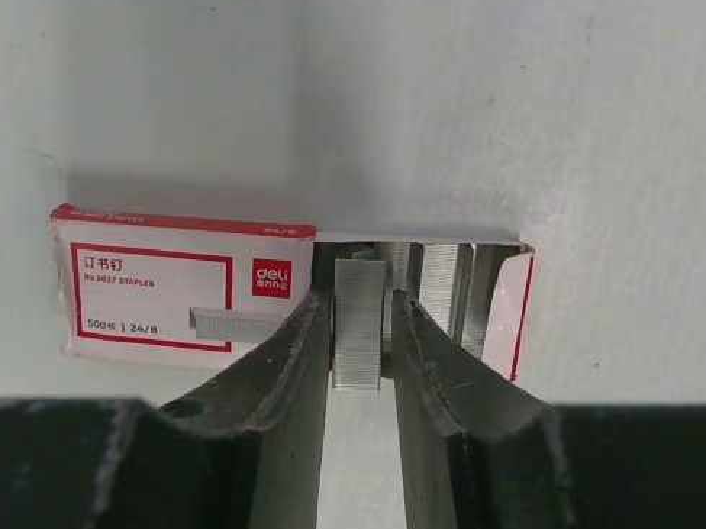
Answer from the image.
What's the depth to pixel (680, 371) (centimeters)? About 15.9 cm.
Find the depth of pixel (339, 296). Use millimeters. About 148 mm.
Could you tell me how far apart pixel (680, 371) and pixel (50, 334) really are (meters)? About 0.180 m.
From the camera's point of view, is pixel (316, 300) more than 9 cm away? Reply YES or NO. YES.
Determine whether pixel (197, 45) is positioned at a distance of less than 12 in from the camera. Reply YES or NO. YES.
